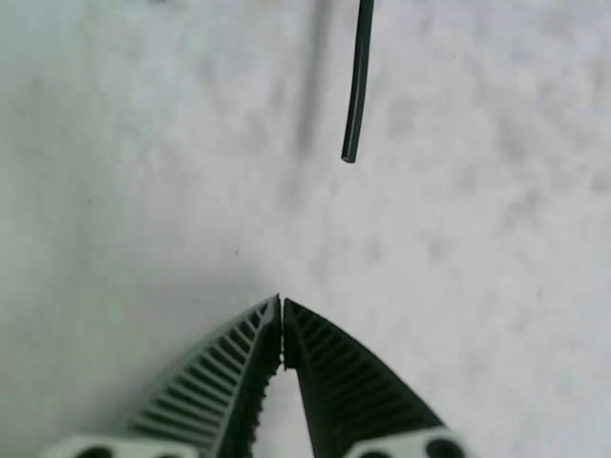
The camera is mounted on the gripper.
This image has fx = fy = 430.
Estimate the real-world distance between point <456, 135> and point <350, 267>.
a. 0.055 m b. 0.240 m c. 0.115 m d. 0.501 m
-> a
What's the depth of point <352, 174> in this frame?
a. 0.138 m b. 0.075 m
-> a
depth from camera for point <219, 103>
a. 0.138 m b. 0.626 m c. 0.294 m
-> a
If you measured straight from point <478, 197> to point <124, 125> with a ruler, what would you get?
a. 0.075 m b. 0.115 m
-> b
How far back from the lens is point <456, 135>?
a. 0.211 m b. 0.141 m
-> b
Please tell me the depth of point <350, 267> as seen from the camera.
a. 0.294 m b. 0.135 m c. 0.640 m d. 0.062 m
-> b
